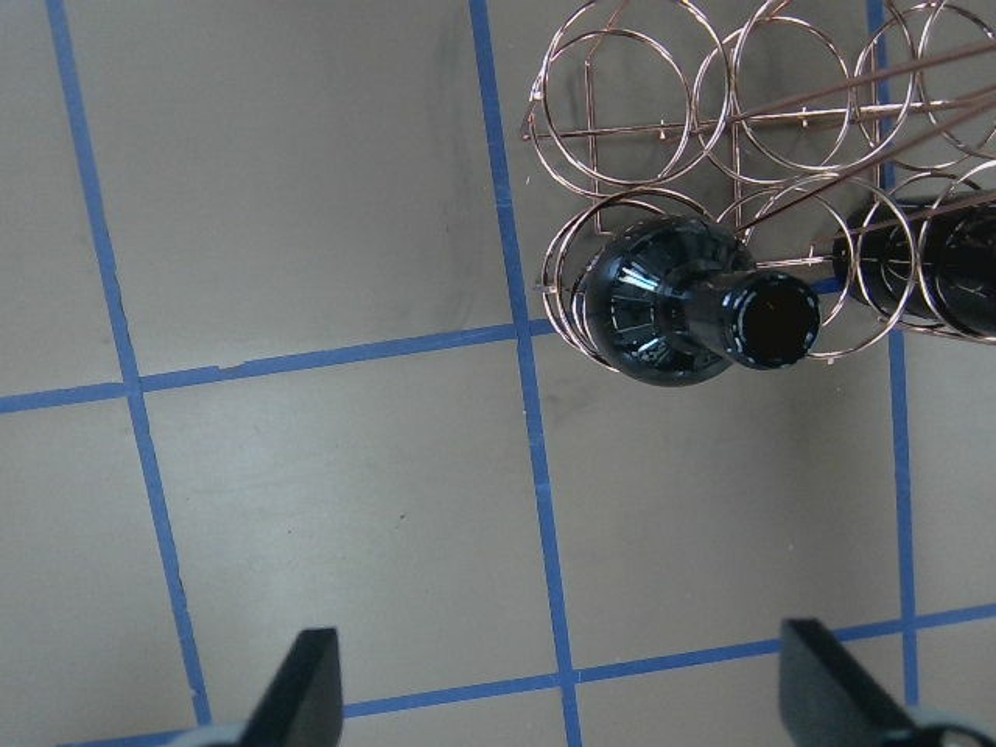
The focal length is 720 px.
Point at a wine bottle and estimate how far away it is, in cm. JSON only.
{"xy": [679, 304], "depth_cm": 25.3}
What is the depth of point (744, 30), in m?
0.35
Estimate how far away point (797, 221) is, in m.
0.45
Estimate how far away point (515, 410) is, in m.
0.46
